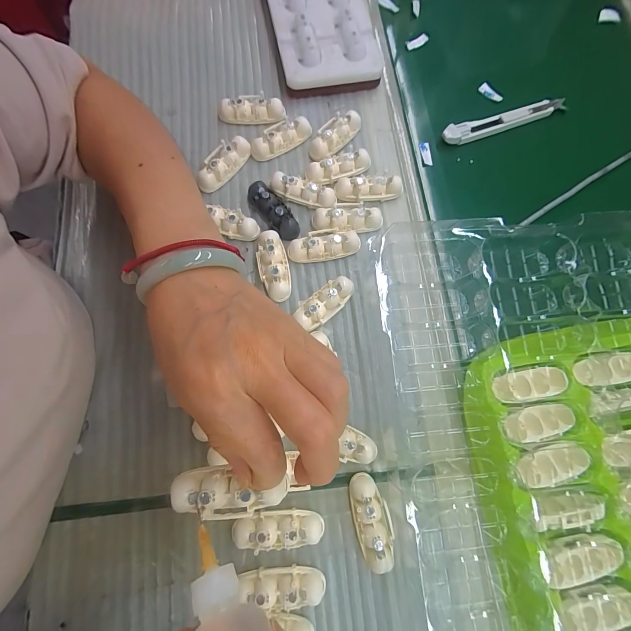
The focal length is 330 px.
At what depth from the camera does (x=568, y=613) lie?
0.222 m

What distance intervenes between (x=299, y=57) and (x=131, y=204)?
0.253 m

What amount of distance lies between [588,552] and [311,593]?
19.7cm

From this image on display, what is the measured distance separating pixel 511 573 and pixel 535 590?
0.016 m

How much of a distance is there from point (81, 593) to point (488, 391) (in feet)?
1.046

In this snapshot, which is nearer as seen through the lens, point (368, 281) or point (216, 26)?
point (368, 281)

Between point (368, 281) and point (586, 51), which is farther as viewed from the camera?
point (586, 51)

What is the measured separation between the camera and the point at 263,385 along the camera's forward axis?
0.137m

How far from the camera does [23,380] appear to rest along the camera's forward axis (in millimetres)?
177

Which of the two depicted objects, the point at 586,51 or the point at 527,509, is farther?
the point at 586,51

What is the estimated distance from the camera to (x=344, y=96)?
1.116 ft

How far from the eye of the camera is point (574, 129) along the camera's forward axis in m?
0.488

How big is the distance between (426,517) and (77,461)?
25.9 cm

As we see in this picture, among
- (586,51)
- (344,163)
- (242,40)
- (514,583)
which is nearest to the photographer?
(514,583)

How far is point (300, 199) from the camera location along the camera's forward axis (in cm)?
29.9

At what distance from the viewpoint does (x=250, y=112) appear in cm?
32.0

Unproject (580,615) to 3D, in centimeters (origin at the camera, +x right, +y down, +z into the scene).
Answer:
(17.9, 20.3, 22.1)

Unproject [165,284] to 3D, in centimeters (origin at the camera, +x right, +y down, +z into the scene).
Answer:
(-7.5, -1.5, 16.4)

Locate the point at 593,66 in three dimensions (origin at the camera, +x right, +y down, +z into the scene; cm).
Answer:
(37.0, -33.1, 43.6)

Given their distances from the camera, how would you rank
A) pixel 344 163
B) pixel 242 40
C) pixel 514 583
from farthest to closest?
pixel 242 40 → pixel 344 163 → pixel 514 583

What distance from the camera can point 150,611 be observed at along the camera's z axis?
0.226 metres

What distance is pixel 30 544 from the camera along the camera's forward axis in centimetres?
20.7

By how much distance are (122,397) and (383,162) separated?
1.031ft
